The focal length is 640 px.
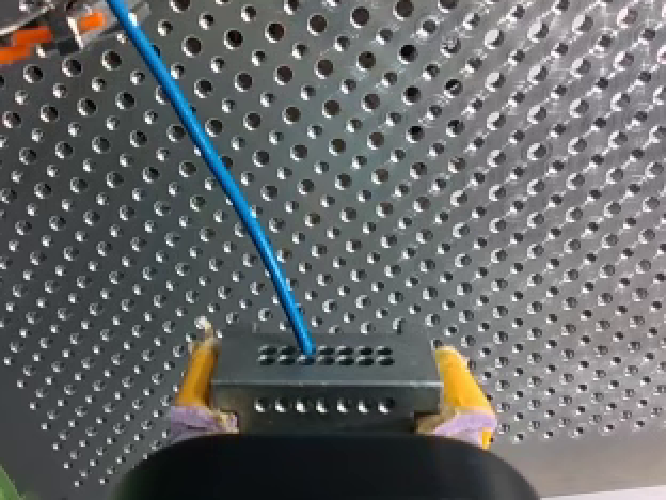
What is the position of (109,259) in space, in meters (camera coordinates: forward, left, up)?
(0.368, 0.129, -0.006)

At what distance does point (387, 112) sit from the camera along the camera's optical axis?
324 mm

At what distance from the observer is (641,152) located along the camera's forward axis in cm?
34.0

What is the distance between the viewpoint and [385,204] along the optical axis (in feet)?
1.17

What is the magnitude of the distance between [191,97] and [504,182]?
0.17 m

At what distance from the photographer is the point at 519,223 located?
0.36 m

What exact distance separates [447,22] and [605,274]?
6.89 inches

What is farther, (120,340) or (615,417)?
(615,417)

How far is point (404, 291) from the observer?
38.1 cm

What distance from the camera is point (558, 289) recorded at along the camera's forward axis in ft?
1.25

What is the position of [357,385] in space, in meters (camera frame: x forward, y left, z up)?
(0.120, -0.005, -0.025)

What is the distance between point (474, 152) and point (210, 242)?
15.2cm

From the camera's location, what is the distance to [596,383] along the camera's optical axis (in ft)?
1.37

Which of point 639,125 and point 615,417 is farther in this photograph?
point 615,417

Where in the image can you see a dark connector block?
[323,385]

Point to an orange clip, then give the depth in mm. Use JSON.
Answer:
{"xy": [22, 52], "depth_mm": 151}

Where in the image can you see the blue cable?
(223, 178)

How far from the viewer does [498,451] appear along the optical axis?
1.478ft

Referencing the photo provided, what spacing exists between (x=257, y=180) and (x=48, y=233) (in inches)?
4.88

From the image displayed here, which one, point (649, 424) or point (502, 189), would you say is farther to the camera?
point (649, 424)
